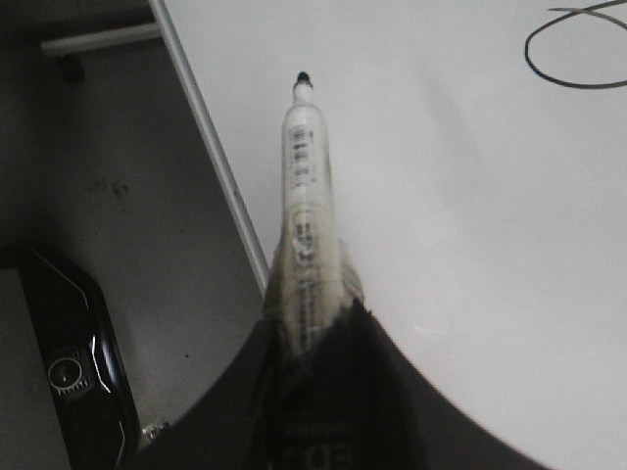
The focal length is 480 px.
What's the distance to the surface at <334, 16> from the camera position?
322 millimeters
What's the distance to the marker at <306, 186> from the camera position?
139 millimeters
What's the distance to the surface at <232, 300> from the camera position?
1061 millimeters
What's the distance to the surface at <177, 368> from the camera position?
1005 millimeters
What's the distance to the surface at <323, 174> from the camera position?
144 millimeters
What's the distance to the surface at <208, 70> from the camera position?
377 millimeters
